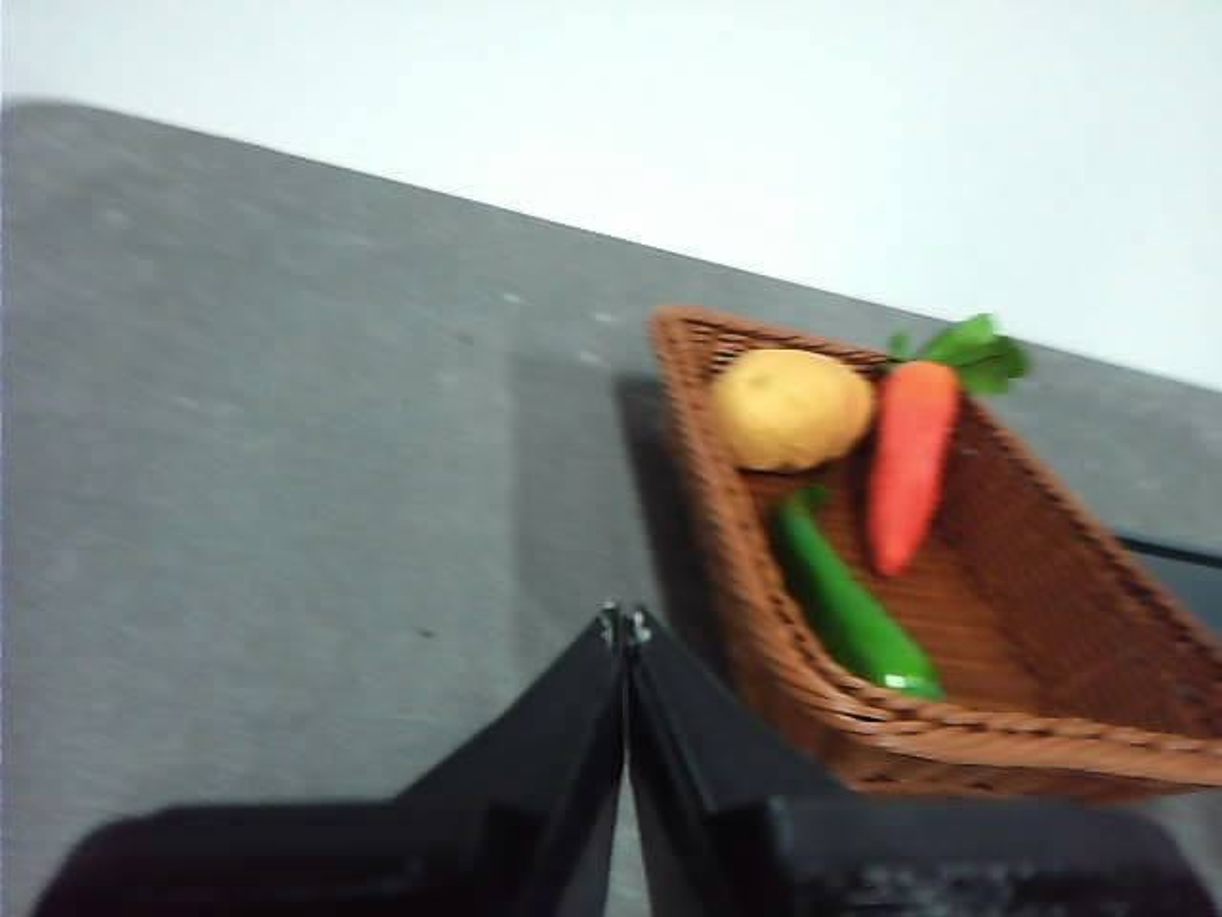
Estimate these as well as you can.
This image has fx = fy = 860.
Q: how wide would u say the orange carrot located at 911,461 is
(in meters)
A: I'd estimate 0.034 m.
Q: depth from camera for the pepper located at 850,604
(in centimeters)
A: It's roughly 31.9 cm from the lens.
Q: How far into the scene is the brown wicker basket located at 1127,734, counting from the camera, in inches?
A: Close to 10.3 in.
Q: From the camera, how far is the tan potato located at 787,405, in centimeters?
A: About 42.0 cm.
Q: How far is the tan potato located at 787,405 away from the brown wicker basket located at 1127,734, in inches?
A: My estimate is 8.1 in.
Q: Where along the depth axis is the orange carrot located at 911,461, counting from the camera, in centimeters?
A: The camera is 42.7 cm from the orange carrot located at 911,461.
